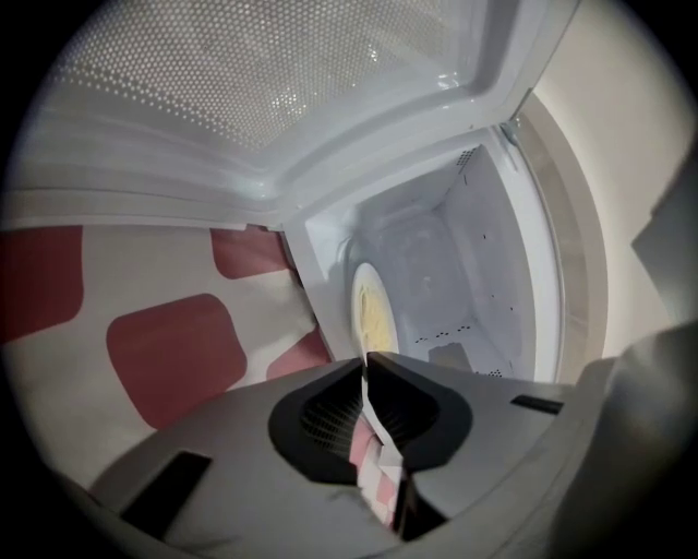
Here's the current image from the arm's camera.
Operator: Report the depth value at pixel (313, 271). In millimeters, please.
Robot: 155 millimeters
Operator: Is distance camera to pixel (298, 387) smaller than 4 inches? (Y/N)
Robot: Y
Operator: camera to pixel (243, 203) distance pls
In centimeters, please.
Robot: 9.5 centimeters
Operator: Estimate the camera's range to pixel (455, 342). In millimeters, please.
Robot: 304 millimeters
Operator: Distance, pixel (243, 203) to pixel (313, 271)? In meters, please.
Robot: 0.083 meters
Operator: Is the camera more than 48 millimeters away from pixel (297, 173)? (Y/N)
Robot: Y
